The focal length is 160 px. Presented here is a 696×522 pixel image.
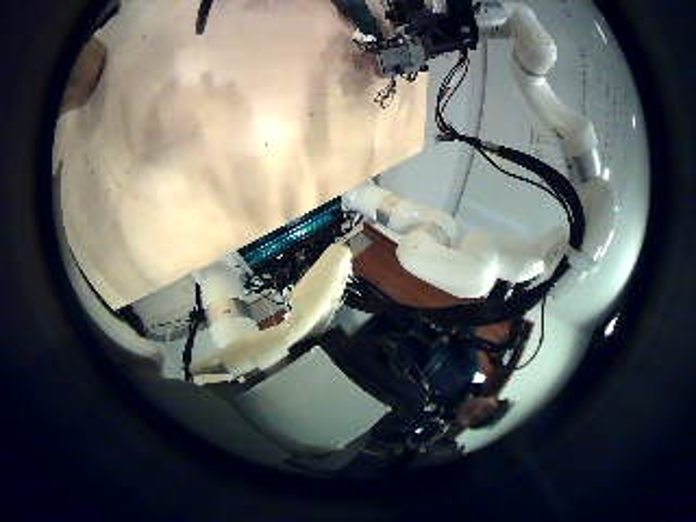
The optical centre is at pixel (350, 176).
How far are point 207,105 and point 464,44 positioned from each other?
0.469 m

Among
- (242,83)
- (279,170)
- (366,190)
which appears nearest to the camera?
(242,83)

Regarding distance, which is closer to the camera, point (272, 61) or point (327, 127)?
point (272, 61)

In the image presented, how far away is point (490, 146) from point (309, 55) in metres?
0.349

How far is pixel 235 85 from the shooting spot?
195mm

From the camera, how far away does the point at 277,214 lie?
322 mm

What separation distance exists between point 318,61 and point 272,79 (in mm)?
96

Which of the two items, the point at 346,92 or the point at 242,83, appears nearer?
the point at 242,83

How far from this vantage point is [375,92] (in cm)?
38.9

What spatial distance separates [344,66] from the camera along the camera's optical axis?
30.7 cm

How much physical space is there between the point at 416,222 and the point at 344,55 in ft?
1.312

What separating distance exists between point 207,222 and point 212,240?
4.0 cm

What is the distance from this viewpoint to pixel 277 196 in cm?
30.9

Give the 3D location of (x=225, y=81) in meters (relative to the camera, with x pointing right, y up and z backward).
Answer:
(-0.185, 0.140, -0.182)

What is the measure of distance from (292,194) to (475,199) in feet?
3.893

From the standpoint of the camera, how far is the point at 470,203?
3.300ft

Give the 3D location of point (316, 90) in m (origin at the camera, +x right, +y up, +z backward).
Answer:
(-0.065, 0.164, -0.289)

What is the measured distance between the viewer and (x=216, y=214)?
0.234 meters

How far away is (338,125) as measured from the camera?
351 millimetres

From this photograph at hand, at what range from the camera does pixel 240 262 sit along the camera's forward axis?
1.053 ft

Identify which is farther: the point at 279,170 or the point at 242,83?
the point at 279,170

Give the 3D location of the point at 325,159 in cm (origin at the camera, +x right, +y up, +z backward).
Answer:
(-5.6, 3.7, -36.0)

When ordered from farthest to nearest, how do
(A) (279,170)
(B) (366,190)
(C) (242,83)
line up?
(B) (366,190), (A) (279,170), (C) (242,83)
